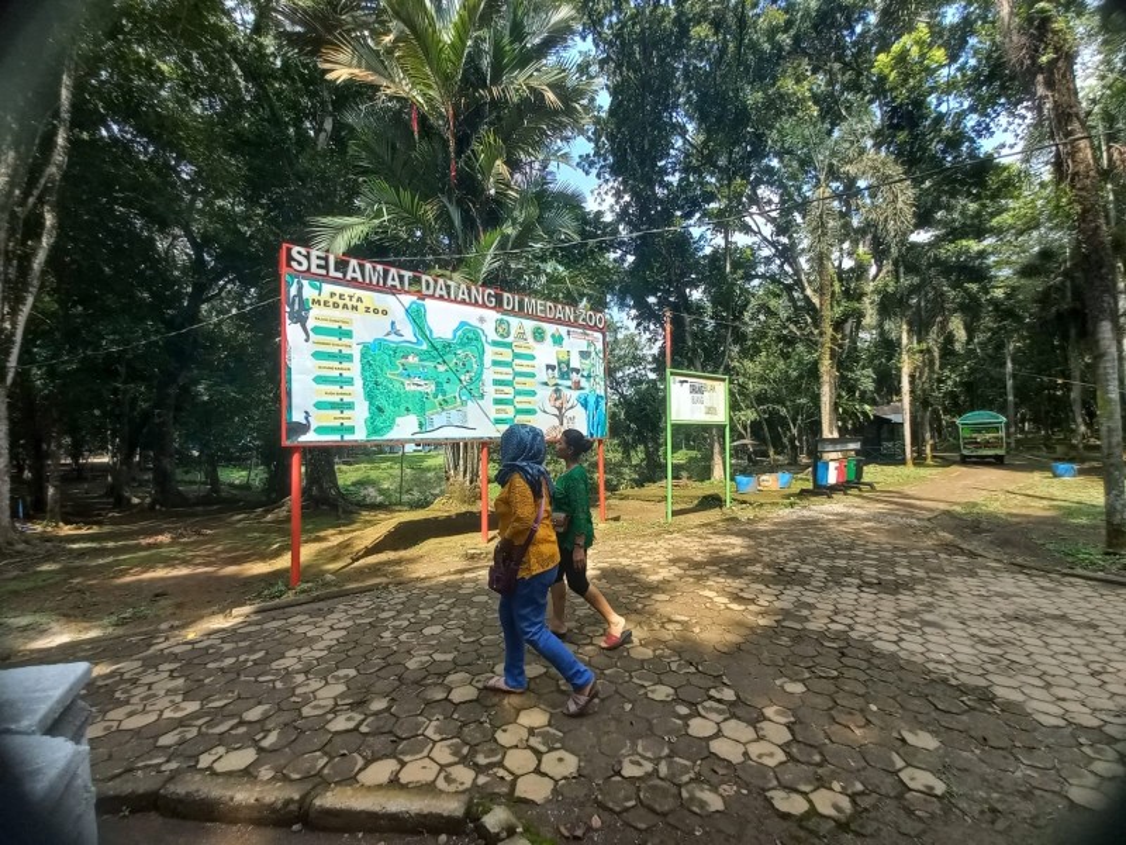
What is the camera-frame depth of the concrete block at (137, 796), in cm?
220.1
